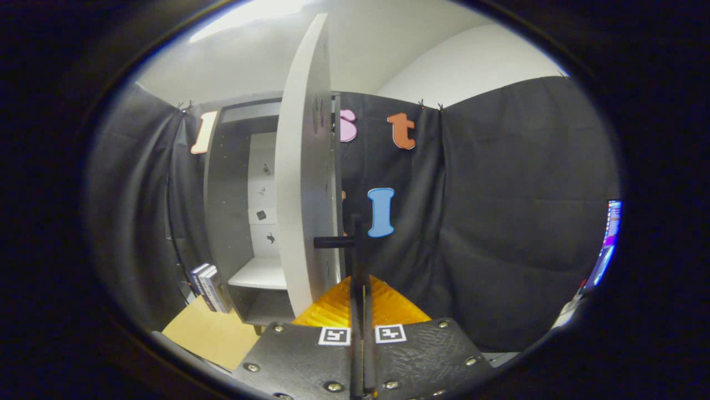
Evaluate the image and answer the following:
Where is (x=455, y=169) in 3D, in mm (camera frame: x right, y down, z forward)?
(546, -246, 906)

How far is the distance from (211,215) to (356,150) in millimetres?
714

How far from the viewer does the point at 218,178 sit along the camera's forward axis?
0.415m

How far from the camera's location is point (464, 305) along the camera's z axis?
800 millimetres

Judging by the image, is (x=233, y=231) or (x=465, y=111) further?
(x=465, y=111)

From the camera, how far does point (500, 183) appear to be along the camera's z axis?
0.664 m

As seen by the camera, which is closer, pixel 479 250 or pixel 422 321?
pixel 422 321

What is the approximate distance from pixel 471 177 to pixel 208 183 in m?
1.101

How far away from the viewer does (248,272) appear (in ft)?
1.654

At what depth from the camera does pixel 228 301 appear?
0.601 m

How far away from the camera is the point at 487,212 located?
74.2 centimetres

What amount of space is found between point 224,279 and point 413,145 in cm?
109.6

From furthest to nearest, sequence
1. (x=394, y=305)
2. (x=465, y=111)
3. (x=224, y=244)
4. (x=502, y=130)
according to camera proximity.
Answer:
(x=465, y=111) > (x=502, y=130) > (x=224, y=244) > (x=394, y=305)

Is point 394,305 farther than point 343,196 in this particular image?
No

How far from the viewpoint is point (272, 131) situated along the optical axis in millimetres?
666

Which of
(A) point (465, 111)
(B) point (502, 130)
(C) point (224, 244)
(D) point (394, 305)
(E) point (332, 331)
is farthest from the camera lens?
(A) point (465, 111)

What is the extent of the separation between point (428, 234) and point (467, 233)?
0.233 meters

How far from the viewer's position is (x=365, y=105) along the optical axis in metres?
0.863

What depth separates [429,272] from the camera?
1043 mm

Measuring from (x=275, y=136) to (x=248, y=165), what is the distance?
0.184m

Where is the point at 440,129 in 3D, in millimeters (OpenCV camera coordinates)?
(503, -551, 955)

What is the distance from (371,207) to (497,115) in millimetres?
885

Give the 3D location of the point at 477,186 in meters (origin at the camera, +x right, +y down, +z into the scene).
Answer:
(0.608, -0.122, 0.785)
